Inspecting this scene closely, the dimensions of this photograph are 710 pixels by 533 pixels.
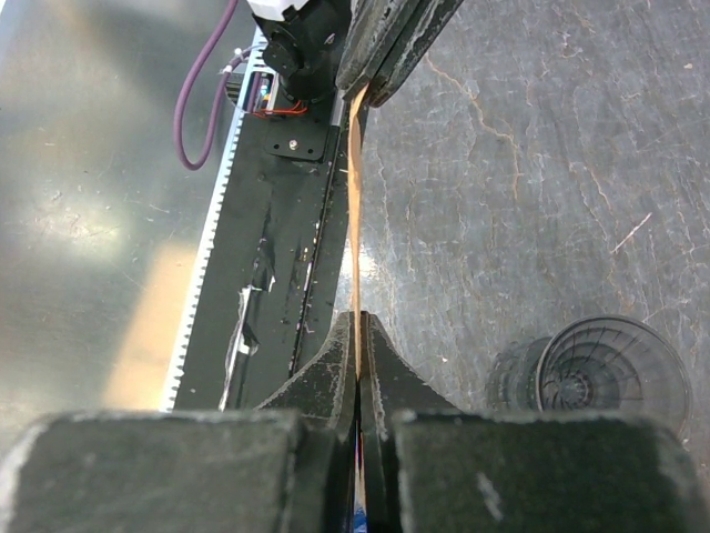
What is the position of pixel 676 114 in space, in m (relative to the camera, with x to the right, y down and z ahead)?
(0.379, -0.179, 0.551)

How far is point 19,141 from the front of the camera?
0.580 meters

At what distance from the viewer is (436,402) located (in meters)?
0.081

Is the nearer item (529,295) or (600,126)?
(529,295)

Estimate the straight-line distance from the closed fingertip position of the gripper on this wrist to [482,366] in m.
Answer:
0.378

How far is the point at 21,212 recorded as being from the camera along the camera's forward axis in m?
0.558

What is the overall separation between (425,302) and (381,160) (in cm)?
17.3

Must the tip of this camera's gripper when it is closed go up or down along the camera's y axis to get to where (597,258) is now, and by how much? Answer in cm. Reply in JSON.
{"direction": "up", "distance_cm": 2.7}

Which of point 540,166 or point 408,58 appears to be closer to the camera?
point 408,58

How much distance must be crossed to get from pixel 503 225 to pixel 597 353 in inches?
7.99

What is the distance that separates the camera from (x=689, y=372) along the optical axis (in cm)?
48.1

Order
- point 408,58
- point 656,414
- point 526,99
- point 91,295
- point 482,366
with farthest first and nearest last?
1. point 526,99
2. point 91,295
3. point 482,366
4. point 656,414
5. point 408,58

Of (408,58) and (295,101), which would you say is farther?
(295,101)

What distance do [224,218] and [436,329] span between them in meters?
0.265

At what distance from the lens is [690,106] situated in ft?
1.812

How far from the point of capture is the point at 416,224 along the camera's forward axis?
53.4cm

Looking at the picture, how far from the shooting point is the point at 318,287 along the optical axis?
0.525 metres

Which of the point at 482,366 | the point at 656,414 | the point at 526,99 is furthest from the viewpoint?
the point at 526,99

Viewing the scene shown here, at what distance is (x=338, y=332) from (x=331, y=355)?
17mm

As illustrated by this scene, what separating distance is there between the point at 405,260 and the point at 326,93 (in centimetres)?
21.5

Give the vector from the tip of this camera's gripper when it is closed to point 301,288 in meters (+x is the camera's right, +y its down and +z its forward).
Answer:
(-0.059, 0.006, 0.373)

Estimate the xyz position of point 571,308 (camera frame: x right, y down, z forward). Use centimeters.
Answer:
(23.1, 4.4, 50.3)

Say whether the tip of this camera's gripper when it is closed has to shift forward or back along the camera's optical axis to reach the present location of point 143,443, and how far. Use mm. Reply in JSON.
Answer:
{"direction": "back", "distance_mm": 116}

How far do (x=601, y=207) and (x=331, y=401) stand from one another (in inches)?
21.06

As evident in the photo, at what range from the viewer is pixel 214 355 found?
0.506 meters

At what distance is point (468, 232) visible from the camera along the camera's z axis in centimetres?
52.9

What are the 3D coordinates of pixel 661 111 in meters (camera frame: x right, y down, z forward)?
(0.363, -0.183, 0.553)
